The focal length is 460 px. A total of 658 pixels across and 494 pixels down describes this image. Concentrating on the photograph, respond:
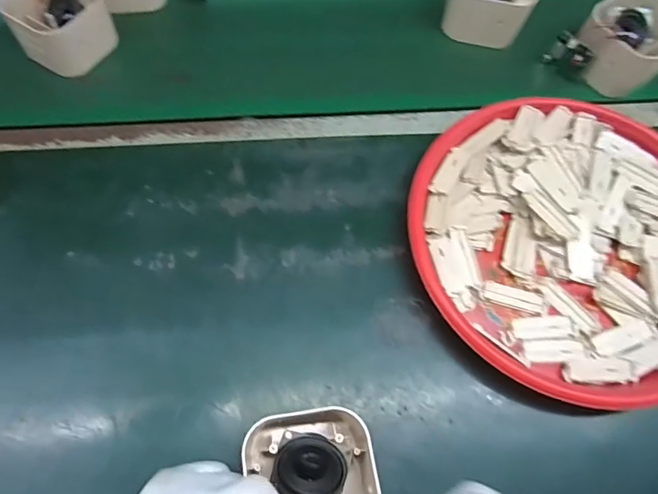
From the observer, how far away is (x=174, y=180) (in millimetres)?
445

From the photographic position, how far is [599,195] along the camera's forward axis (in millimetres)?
459

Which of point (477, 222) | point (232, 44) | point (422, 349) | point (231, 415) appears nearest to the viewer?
point (231, 415)

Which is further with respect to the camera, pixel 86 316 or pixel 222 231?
pixel 222 231

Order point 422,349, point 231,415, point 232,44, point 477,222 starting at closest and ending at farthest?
point 231,415, point 422,349, point 477,222, point 232,44

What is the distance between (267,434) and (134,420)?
10.8 cm

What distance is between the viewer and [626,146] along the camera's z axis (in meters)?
0.490

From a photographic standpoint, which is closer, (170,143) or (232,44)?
(170,143)

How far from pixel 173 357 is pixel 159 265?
0.283 feet

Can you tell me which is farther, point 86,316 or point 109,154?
point 109,154

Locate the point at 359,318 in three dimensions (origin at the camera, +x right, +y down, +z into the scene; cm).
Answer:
(2.5, 6.4, 41.0)

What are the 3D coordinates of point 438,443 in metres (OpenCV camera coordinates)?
(0.087, 0.160, 0.379)

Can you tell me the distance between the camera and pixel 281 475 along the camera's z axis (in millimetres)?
324

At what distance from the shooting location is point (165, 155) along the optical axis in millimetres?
455

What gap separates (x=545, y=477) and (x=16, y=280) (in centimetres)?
47.6

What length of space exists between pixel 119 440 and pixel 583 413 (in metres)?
0.385

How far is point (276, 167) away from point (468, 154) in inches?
7.32

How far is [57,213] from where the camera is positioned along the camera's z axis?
419 millimetres

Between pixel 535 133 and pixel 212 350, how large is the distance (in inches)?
14.51

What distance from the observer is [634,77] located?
1.760 feet

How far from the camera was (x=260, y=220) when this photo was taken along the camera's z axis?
1.442 feet

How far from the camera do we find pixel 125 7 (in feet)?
1.727

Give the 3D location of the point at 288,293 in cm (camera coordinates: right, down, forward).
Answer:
(-3.8, 4.2, 41.4)
